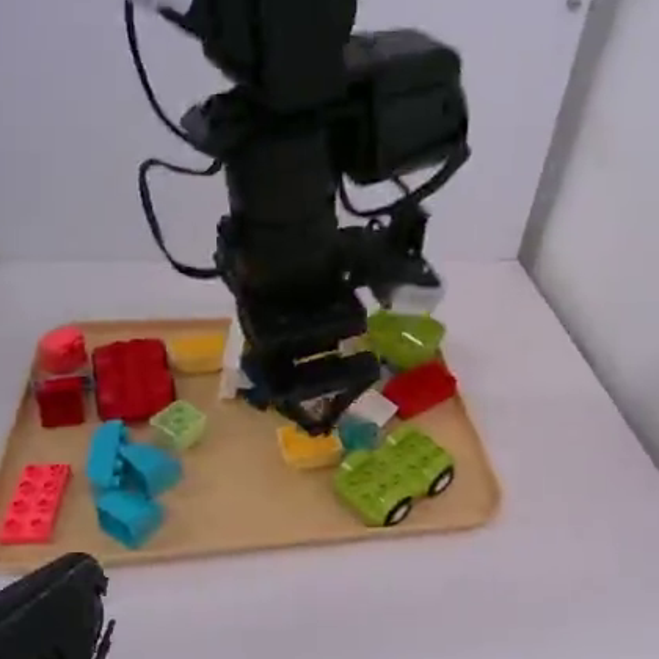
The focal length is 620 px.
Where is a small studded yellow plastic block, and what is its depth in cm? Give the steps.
Pixel: (303, 452)
Edges: (280, 447), (341, 447)
Size in pixels = 341 - 280 = 61 px
Actual size ≈ 4.9 cm
Depth = focal length · actual size / size in pixels = 620 · 4.9 / 61 = 49.8 cm
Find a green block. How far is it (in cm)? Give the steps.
Pixel: (404, 339)
Edges: (369, 337), (439, 345)
Size in pixels = √((439 - 369)² + (345 - 337)²) = 70 px
Actual size ≈ 6.8 cm
Depth = focal length · actual size / size in pixels = 620 · 6.8 / 70 = 60.2 cm
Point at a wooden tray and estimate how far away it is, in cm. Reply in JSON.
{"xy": [237, 499], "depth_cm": 47.3}
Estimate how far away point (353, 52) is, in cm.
29.3
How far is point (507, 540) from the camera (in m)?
0.481
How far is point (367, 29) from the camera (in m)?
0.611
